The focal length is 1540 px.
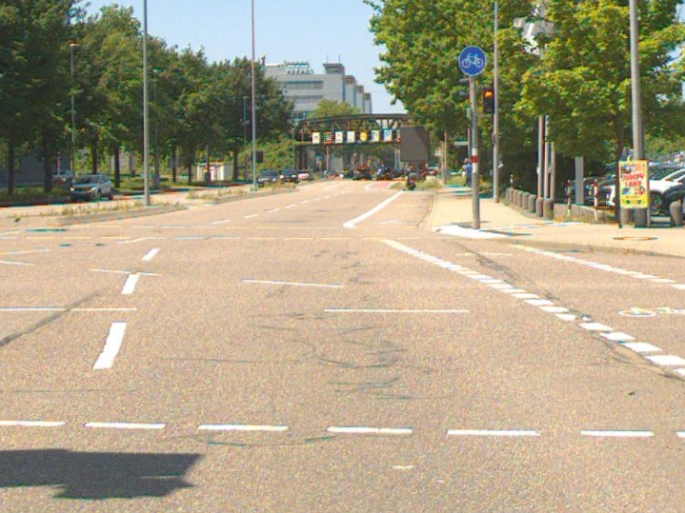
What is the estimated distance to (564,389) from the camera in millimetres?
9866

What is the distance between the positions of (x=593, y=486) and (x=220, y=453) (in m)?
1.93

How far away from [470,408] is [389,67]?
229ft

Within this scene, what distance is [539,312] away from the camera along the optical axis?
14.6 meters

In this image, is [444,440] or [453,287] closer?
[444,440]

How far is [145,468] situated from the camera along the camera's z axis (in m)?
7.53

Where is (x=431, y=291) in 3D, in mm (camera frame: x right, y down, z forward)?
(974, 374, 16967)

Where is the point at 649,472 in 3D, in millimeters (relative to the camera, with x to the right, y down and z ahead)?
(1491, 1004, 7466)

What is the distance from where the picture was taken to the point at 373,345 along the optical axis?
12.2 meters

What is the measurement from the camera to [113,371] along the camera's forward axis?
10869 mm

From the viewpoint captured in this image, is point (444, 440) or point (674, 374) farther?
point (674, 374)

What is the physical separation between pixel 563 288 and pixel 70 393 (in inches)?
326

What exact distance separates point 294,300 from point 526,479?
8.83m

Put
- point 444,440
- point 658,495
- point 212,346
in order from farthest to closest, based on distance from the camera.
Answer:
1. point 212,346
2. point 444,440
3. point 658,495

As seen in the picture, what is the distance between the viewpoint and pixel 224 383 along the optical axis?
10.3m

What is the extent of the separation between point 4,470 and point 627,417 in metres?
3.58

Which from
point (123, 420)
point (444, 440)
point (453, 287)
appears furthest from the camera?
point (453, 287)

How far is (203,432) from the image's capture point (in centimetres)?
853

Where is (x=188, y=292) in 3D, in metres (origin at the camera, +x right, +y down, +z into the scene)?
(-1.68, 0.37, 17.15)

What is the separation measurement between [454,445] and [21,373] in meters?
3.90

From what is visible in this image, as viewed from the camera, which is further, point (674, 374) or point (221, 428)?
point (674, 374)

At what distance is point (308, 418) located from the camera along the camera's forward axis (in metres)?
9.00

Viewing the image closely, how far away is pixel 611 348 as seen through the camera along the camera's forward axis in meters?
12.0
